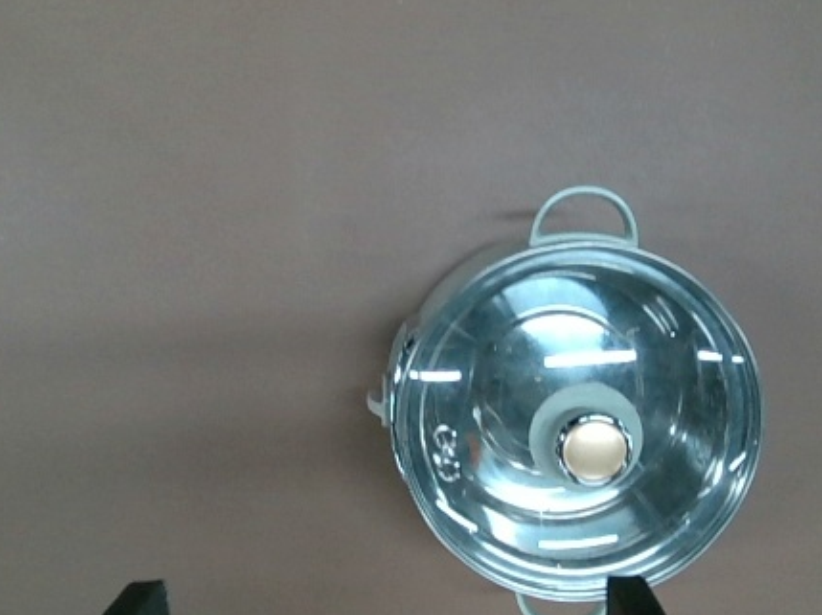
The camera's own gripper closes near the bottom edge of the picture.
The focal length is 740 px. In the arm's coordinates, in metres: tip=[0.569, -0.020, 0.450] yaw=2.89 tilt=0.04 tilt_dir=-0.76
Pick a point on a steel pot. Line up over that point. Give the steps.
Steel pot: at (568, 403)
Going straight down, the gripper lands at: (433, 361)
Offset right in the image ≈ 0.084 m
Offset up in the image ≈ -0.021 m
Image right, in the arm's axes = (cos(yaw), sin(yaw)) = (cos(2.89), sin(2.89)) = (-0.969, 0.249)
Image up, in the arm's axes = (-sin(yaw), cos(yaw)) = (-0.249, -0.969)
Move = offset right · image right + offset up · image up = 0.084 · (-0.969, 0.249) + (-0.021) · (-0.249, -0.969) = (-0.076, 0.041) m
New position = tip + move = (0.569, -0.020) + (-0.076, 0.041) = (0.493, 0.021) m
Length of the move = √((-0.076)² + 0.041²) = 0.086 m
Lined up before the move (within 0.02 m)? 0.086 ≥ 0.02, so no
